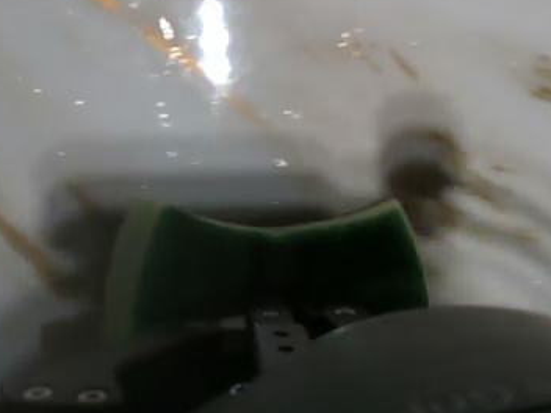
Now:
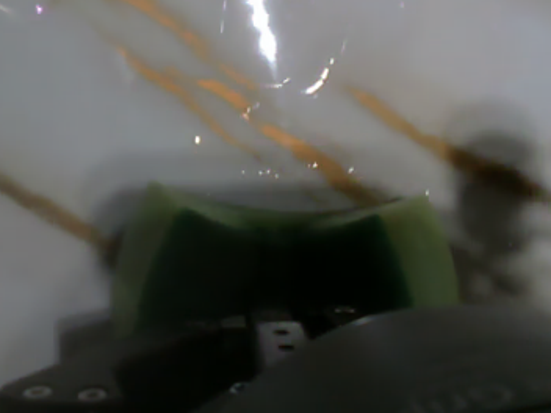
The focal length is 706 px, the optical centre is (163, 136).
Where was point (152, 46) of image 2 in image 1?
out of view
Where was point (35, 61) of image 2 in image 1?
out of view
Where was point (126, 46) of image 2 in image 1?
out of view
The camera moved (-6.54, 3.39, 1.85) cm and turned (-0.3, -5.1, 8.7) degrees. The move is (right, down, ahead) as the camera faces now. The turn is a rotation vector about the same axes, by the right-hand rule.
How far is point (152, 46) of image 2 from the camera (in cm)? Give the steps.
In image 1: out of view, so can't triangulate
Estimated depth: about 22.7 cm
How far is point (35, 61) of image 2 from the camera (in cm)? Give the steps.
In image 1: out of view, so can't triangulate
Estimated depth: about 22.9 cm
